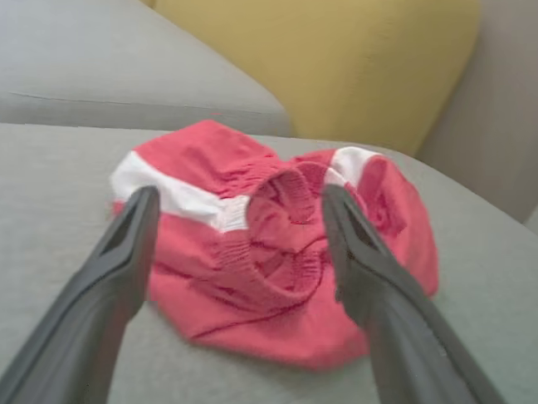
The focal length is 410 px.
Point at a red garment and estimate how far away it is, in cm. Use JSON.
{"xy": [242, 269], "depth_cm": 20.1}
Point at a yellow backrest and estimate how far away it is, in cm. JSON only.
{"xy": [339, 16], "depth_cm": 78.2}
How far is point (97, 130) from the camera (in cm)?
39.5
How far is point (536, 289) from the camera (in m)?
0.381
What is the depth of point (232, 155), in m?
0.249
